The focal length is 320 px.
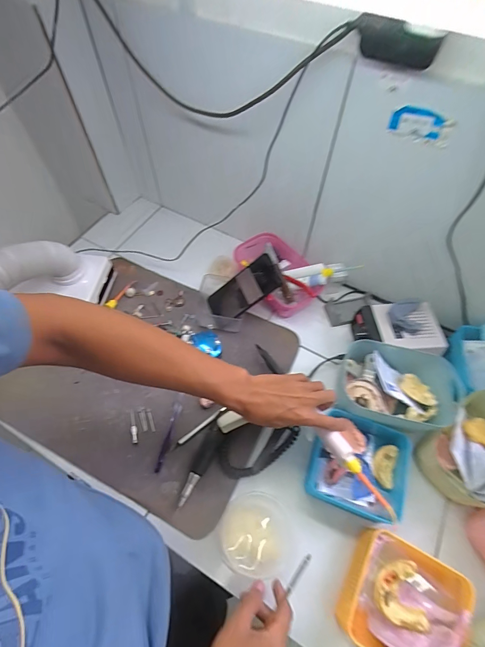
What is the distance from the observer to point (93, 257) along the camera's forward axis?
2.153ft

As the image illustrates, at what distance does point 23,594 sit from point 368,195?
67.5 cm

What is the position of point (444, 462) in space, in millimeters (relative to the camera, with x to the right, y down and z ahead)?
(318, 217, 507)

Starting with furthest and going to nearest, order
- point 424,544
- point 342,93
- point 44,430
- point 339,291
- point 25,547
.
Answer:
point 339,291 → point 44,430 → point 424,544 → point 342,93 → point 25,547

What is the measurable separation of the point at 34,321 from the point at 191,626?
2.484ft

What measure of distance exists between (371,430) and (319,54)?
1.757 feet

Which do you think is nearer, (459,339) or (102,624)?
(102,624)

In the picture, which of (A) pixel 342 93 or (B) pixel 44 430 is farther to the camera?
(B) pixel 44 430

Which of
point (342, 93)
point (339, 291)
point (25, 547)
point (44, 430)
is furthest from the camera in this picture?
point (339, 291)

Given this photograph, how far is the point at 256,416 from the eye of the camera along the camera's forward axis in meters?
0.428

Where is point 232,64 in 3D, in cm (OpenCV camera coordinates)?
(-2.1, -51.4, 64.0)

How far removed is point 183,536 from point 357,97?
0.678m

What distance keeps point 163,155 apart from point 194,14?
0.428 meters

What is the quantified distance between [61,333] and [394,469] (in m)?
0.503

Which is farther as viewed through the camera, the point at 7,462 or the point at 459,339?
the point at 459,339

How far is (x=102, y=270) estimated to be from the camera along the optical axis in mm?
658

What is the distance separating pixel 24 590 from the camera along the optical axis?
222 mm

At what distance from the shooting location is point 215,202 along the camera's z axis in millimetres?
1003

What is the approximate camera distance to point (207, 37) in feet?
1.692

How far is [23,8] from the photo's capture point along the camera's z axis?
0.448 metres

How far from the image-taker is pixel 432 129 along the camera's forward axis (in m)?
0.416

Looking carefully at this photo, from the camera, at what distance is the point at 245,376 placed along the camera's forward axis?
0.435 metres

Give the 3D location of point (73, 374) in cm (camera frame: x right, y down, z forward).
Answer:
(-31.5, 9.6, 60.2)
